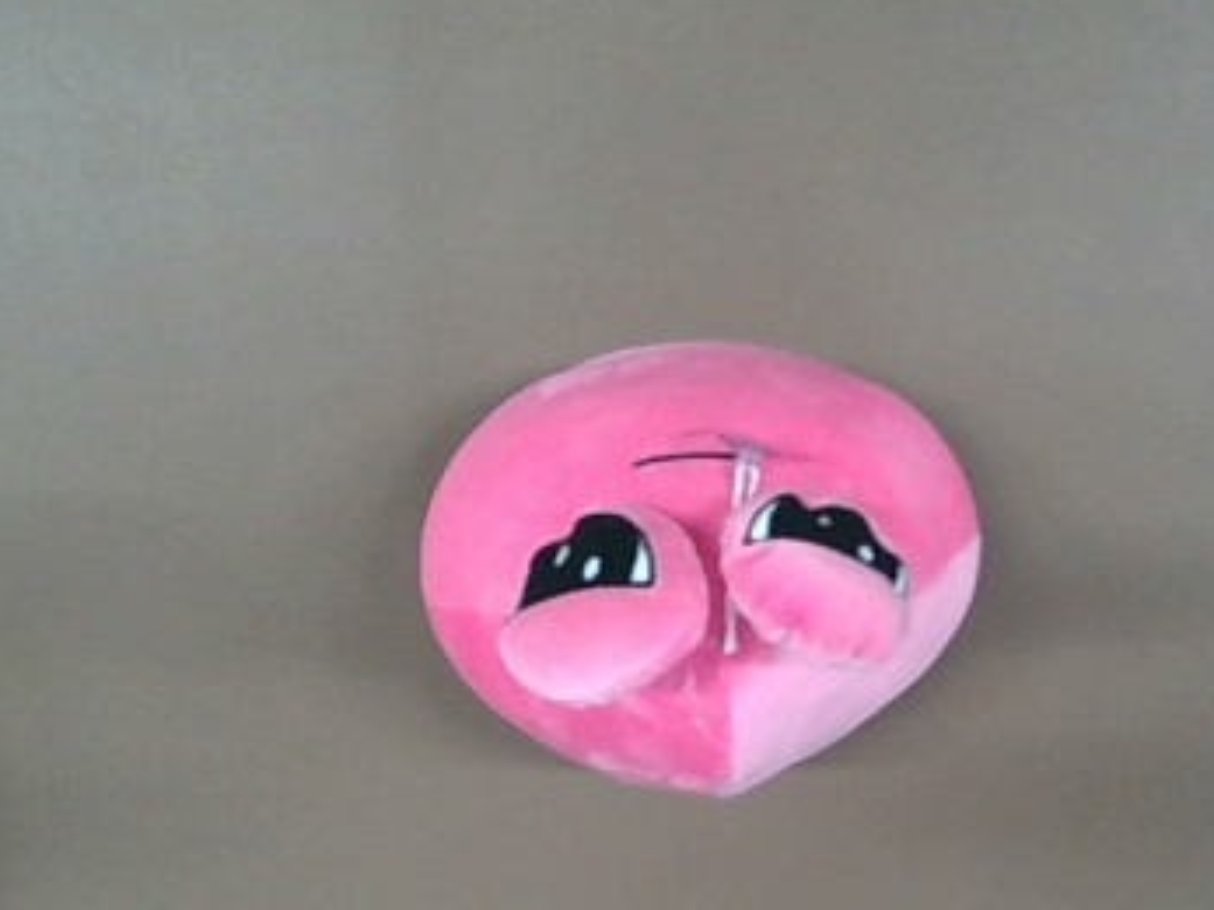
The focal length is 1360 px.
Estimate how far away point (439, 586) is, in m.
0.461
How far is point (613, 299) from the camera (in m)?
0.520
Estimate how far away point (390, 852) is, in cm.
57.7
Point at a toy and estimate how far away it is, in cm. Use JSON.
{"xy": [701, 551], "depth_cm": 40.3}
